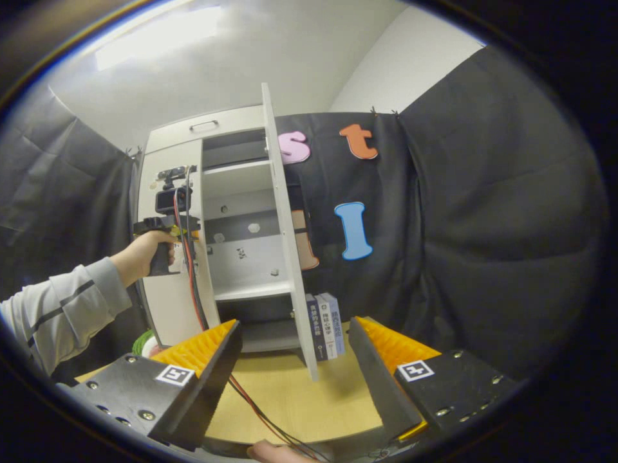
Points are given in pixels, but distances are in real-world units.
Operator: How far is the point at 296,343 away from the point at 304,203?
Robot: 67.6 cm
Operator: Tell me the distance from the viewpoint to the point at 400,229.
Robot: 99.9 cm
Operator: dist the point at 338,179 to the point at 313,301?
Robot: 68.4 cm
Operator: Find the real distance, not the image one, between the point at 400,229 and the point at 352,168.
Robot: 43.7 cm
